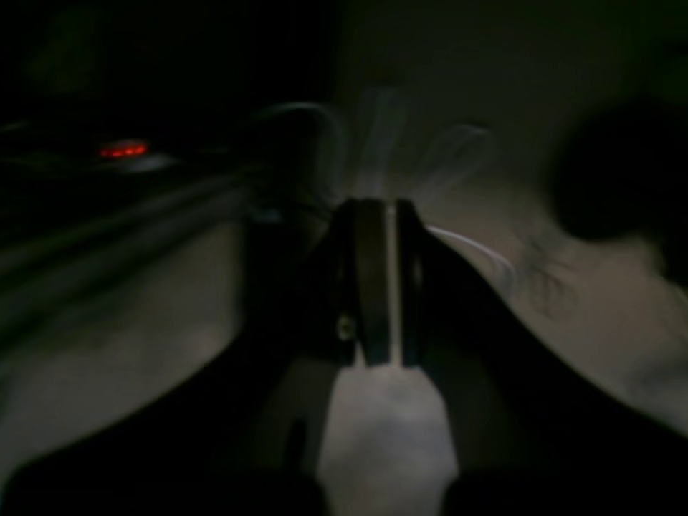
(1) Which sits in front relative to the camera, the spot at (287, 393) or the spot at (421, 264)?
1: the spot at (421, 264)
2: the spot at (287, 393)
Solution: 2
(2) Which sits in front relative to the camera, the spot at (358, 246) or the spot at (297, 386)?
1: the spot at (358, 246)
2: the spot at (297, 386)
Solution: 2
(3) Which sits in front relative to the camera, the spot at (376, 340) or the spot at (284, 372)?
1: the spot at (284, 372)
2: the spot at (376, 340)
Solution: 1
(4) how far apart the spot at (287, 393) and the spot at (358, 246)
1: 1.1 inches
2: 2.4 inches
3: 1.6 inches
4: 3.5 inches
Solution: 3
